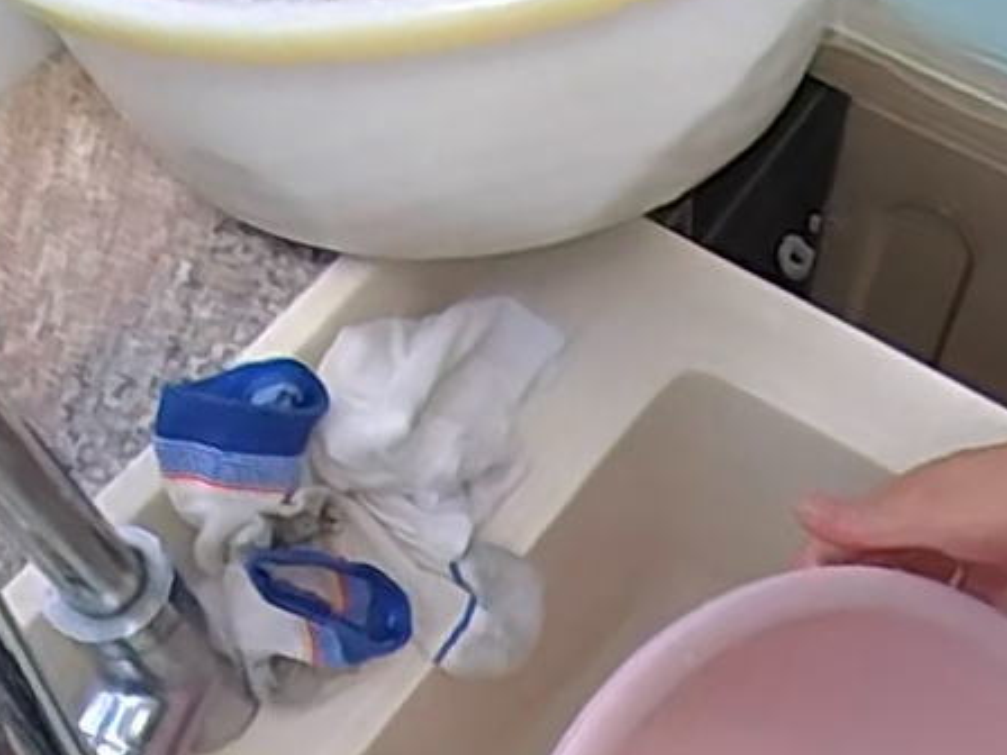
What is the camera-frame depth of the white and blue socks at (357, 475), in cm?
54.0
